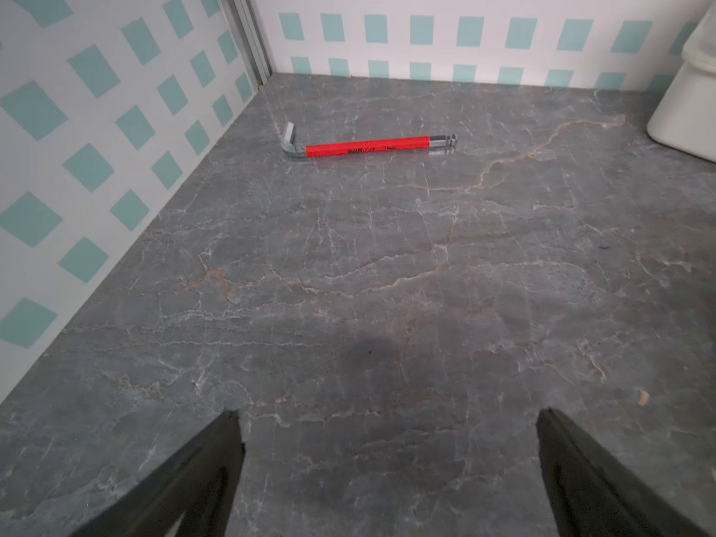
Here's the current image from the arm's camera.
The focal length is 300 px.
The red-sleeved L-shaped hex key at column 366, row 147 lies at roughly 0.302 meters from the camera.
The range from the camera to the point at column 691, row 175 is 0.238 meters.
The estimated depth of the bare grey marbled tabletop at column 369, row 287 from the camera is 0.222 meters.
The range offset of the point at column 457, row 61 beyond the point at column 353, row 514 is 0.225 meters.
